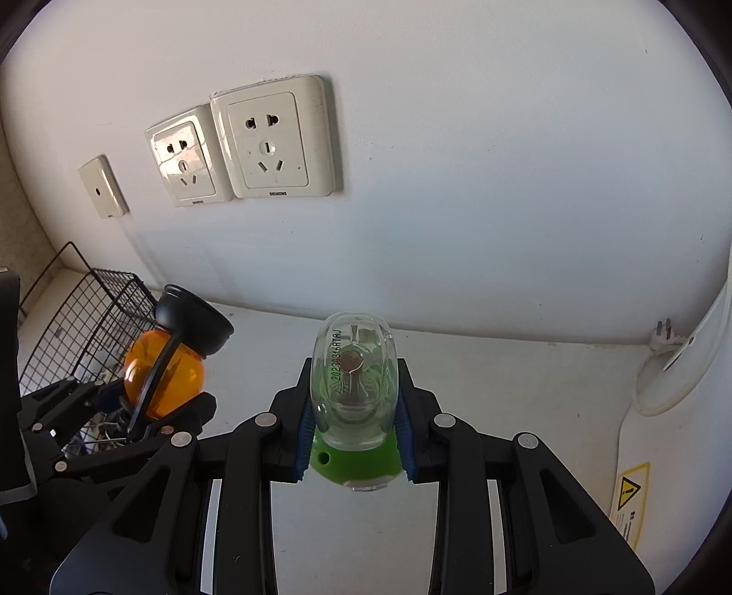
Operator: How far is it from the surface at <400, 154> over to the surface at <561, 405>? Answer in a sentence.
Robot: The actual distance between the surface at <400, 154> and the surface at <561, 405> is close to 0.238 metres.
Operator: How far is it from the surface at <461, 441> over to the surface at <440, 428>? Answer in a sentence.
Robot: The actual distance between the surface at <461, 441> and the surface at <440, 428> is close to 0.008 metres.
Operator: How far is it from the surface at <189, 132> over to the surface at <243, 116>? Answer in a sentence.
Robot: The actual distance between the surface at <189, 132> and the surface at <243, 116> is close to 0.054 metres.
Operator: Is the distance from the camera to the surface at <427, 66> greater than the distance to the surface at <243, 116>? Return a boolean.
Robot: false
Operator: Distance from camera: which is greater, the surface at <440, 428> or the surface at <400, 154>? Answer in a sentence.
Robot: Looking at the surface at <440, 428> and the surface at <400, 154>, the one further back is the surface at <400, 154>.
